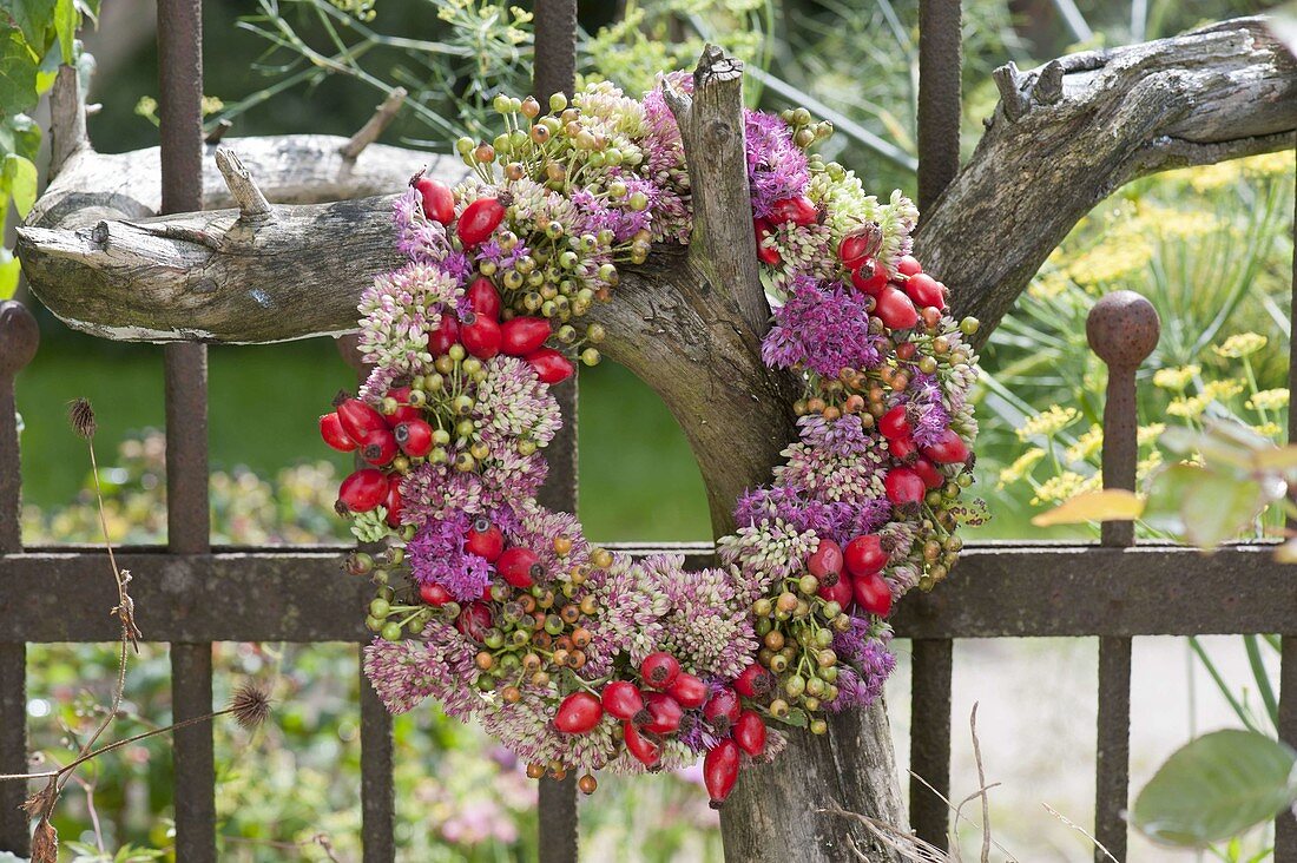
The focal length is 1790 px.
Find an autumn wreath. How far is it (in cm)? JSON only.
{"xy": [496, 412], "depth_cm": 75.3}
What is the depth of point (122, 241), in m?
0.76
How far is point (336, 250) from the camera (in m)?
0.79
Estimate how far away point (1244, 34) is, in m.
0.86
